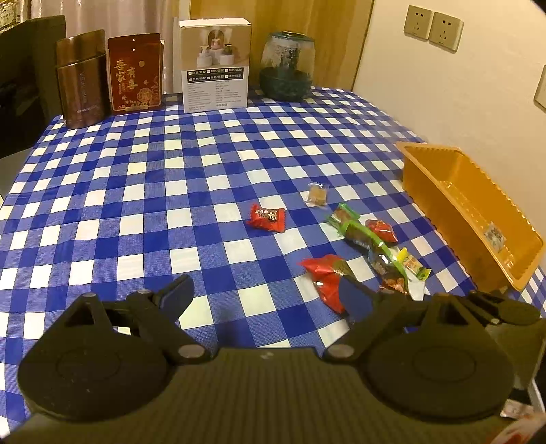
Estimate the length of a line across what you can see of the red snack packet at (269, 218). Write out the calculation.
Real span: about 3.9 cm
Opposite edges: (250, 214), (284, 221)
Span in pixels = sqrt((284 - 250)^2 + (221 - 214)^2) = 35 px
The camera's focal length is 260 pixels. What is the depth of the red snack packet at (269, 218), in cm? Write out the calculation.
Depth = focal length * real span / span in pixels = 260 * 3.9 / 35 = 29.0 cm
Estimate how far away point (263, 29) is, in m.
0.508
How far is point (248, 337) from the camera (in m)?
0.190
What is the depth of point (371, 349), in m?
0.060
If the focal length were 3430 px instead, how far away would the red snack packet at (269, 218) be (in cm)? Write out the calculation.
Depth = focal length * real span / span in pixels = 3430 * 3.9 / 35 = 382.2 cm
